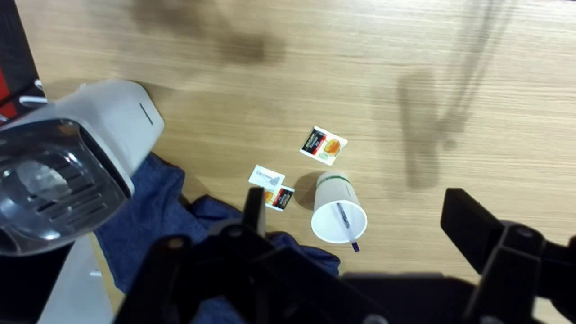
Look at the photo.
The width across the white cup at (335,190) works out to 8 centimetres.
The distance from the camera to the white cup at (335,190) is 53 centimetres.
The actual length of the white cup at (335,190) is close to 12 centimetres.
